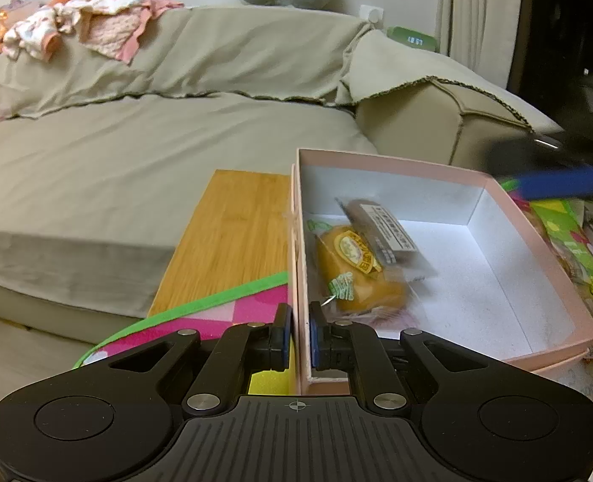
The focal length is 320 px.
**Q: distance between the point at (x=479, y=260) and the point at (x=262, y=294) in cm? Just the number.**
20.0

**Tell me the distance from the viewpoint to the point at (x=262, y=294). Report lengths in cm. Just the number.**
22.1

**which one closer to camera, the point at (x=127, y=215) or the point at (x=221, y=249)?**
point at (x=221, y=249)

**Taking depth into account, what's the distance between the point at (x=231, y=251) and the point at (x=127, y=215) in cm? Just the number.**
24.4

